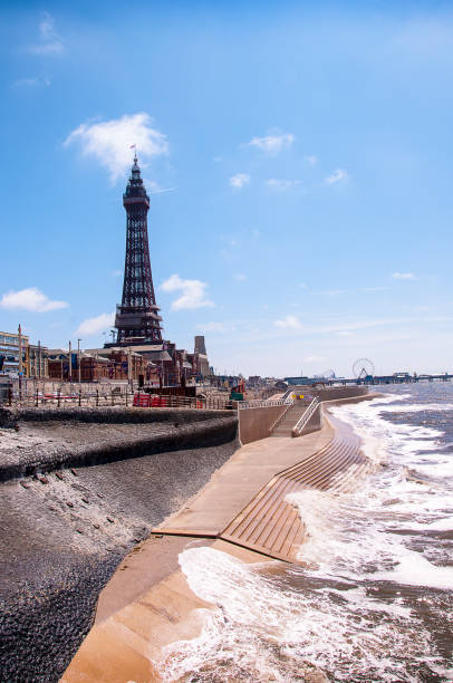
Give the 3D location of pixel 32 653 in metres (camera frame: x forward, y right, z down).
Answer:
(7.41, -2.99, 4.81)

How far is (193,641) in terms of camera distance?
28.8 ft

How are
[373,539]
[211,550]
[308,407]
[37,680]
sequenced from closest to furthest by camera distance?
1. [37,680]
2. [211,550]
3. [373,539]
4. [308,407]

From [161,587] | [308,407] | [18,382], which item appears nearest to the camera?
[161,587]

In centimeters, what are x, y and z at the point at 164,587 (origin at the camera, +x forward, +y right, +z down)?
(1027, -132, 525)

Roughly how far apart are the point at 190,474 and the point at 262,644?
34.4 feet

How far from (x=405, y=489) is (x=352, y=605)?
1284cm

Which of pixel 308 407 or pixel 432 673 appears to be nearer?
pixel 432 673

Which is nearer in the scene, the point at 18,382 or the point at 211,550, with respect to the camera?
the point at 211,550

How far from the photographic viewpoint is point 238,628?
9.22 meters

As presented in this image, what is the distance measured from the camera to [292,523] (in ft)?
50.4

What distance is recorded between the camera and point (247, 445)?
2891 centimetres

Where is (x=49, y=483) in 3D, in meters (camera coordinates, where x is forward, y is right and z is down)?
(11.91, -4.38, 3.52)

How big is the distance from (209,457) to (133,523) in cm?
954

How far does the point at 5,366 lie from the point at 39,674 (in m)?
22.7

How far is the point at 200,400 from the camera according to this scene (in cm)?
2920

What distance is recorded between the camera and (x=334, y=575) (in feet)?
39.1

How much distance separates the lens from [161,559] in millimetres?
11469

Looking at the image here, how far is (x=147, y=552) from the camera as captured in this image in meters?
11.8

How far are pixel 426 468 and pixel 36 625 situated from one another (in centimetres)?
2468

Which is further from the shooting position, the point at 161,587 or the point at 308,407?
the point at 308,407

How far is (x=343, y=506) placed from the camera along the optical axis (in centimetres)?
1905

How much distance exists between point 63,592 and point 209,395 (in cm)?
3700
